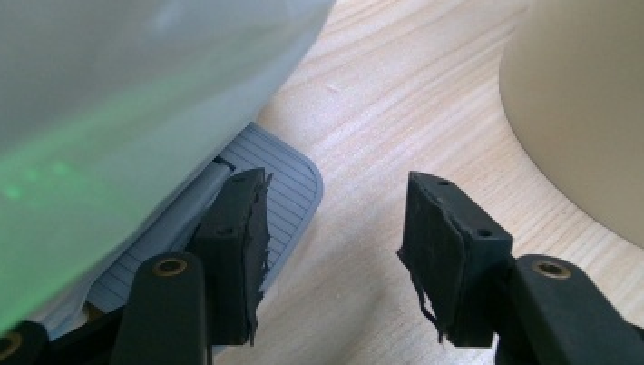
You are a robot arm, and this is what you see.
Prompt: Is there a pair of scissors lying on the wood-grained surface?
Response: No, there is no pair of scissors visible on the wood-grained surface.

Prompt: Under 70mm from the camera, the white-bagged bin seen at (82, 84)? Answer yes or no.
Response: no

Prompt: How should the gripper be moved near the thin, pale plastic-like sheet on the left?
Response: The gripper should be moved slowly and kept clear of the sheet so that its fingers do not snag or tear it.

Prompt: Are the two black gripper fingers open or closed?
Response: The two black gripper fingers are open, with a gap between them.

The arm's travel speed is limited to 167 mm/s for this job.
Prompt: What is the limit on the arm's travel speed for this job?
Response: 167 mm/s

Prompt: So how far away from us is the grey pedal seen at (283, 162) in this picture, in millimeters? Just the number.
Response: 133

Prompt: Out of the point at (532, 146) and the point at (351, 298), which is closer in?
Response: point at (351, 298)

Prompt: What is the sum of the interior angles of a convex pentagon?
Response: The interior angles of a convex pentagon sum to 540 degrees.

